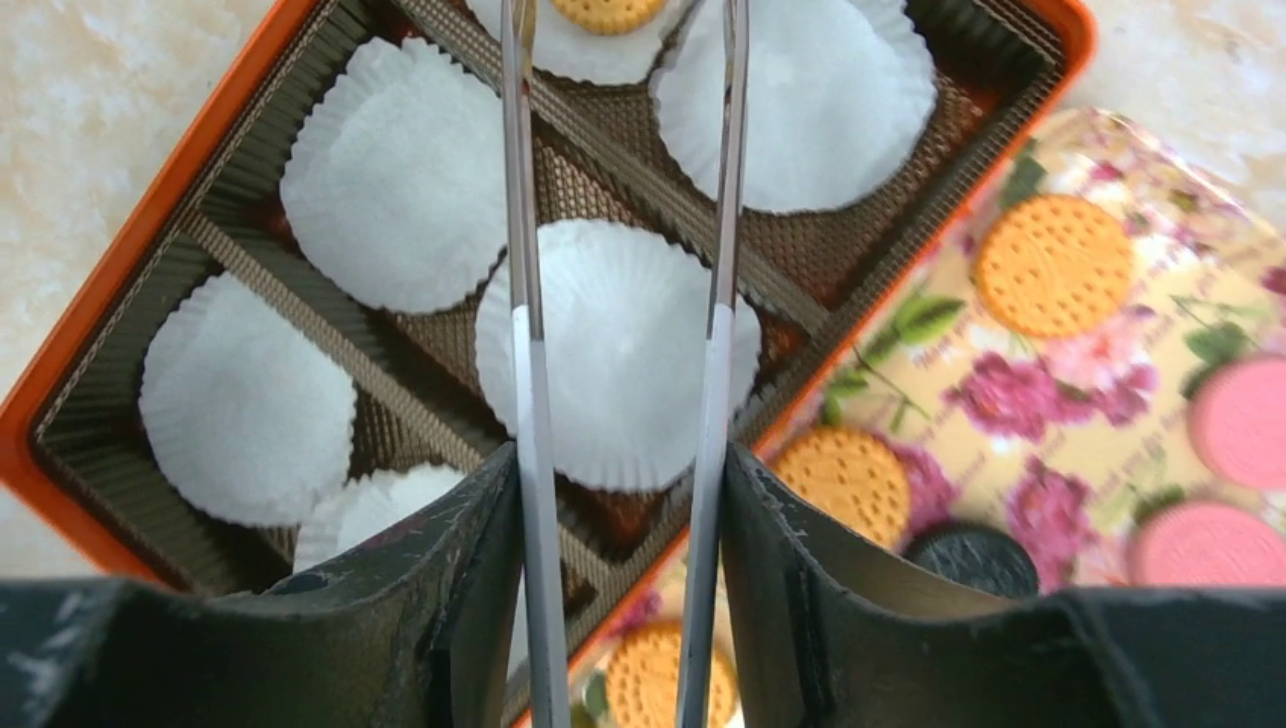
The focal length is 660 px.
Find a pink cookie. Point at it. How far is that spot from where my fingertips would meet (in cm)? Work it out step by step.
Where the fingertips would meet: at (626, 459), depth ≈ 14.9 cm
Pink cookie: at (1239, 405), depth ≈ 21.7 cm
Forward = object depth - fingertip depth = 21.7 - 14.9 = 6.8 cm
Right of the fingertips ≈ 20.3 cm
Down from the fingertips ≈ -0.8 cm
Distance = sqrt(forward^2 + right^2 + down^2) = sqrt(6.8^2 + 20.3^2 + (-0.8)^2) = 21.4 cm
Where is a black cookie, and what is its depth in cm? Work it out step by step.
Location: (966, 552)
Edges: (919, 537), (1037, 576)
Size in pixels = sqrt((1037 - 919)^2 + (576 - 537)^2) = 124 px
Real size ≈ 4.0 cm
Depth = focal length * real size / size in pixels = 660 * 4.0 / 124 = 21.3 cm
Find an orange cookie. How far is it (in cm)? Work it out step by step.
Location: (1056, 257)
Edges: (982, 243), (1129, 292)
Size in pixels = sqrt((1129 - 982)^2 + (292 - 243)^2) = 155 px
Real size ≈ 5.0 cm
Depth = focal length * real size / size in pixels = 660 * 5.0 / 155 = 21.3 cm
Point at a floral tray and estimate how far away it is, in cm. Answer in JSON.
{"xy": [1033, 428], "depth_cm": 22.9}
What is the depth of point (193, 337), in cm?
25.3
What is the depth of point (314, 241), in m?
0.247
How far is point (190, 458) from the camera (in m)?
0.256
